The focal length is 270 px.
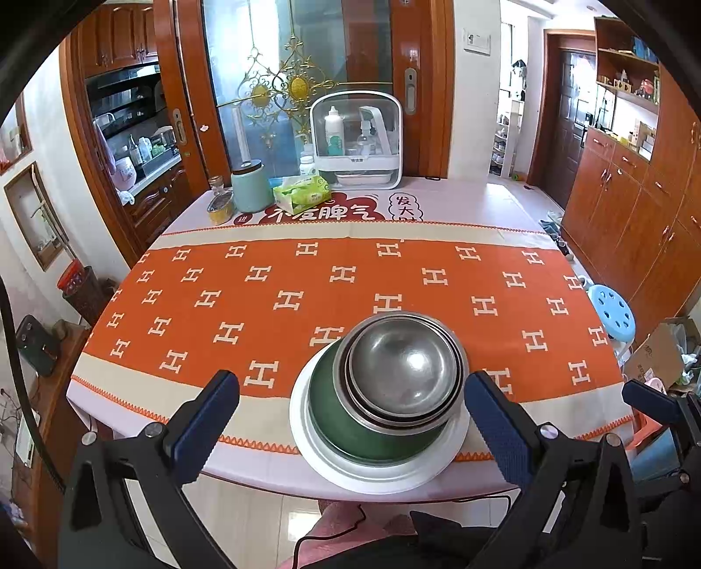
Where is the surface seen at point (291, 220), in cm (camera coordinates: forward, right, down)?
(66.9, -14.8, -19.9)

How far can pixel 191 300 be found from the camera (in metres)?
0.490

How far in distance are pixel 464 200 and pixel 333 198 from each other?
38.8 centimetres

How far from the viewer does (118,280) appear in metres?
1.259

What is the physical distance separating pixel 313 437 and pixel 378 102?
0.779 meters

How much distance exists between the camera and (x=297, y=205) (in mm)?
674

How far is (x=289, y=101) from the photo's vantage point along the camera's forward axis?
0.702 m

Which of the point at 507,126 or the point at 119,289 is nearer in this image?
the point at 119,289

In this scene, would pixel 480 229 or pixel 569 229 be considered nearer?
pixel 480 229

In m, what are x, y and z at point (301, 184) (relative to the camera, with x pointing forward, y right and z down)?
(0.680, -0.128, -0.307)

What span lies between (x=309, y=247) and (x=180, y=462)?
542 mm

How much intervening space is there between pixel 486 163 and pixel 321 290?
30.05 inches

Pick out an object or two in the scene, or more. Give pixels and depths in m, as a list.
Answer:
- round white plate [333,471]: 0.257 m
- dark green bowl [351,431]: 0.268 m

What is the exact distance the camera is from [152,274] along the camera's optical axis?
56.3 centimetres

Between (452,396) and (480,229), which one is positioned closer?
(452,396)

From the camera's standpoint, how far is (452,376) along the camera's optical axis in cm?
25.7

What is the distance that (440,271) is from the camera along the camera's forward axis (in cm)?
50.4

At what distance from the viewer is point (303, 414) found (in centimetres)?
31.2
